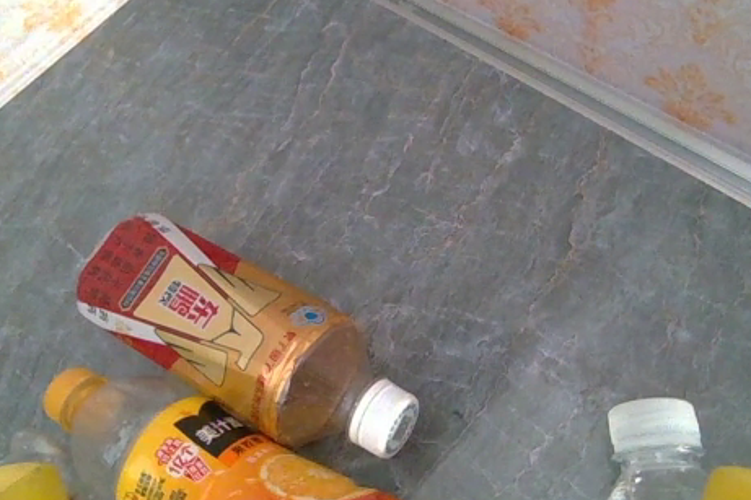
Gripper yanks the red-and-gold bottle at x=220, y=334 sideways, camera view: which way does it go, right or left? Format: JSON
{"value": "right"}
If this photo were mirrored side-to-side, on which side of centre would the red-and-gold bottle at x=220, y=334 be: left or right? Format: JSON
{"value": "right"}
